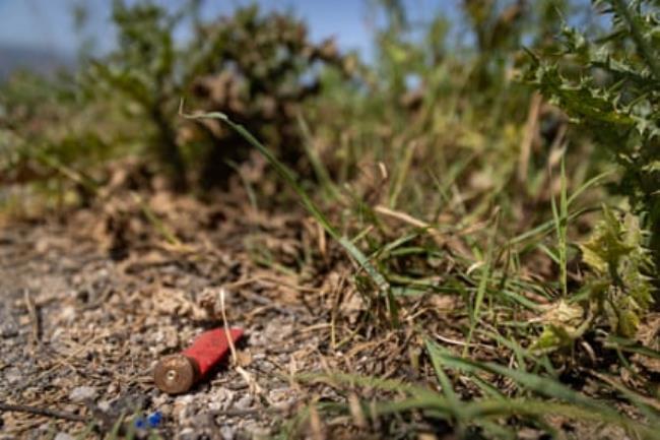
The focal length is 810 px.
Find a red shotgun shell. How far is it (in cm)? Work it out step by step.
Position in the image: (193, 361)
Endpoints: (157, 386), (239, 328)
Apparent size = √((239 - 157)² + (386 - 328)²) = 100 px
True size ≈ 5.6 cm
Depth = focal length · true size / apparent size = 810 · 5.6 / 100 = 45.4 cm
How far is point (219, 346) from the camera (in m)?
0.481
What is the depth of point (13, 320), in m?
0.545
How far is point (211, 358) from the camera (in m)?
0.468
